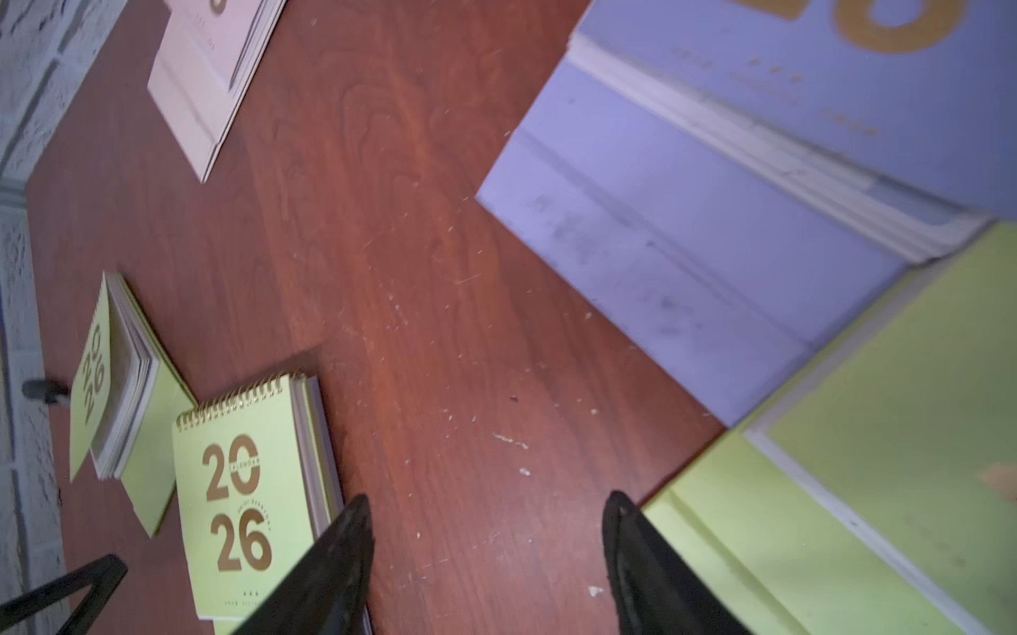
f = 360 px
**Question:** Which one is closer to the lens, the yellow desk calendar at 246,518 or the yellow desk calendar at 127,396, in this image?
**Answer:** The closer one is the yellow desk calendar at 246,518.

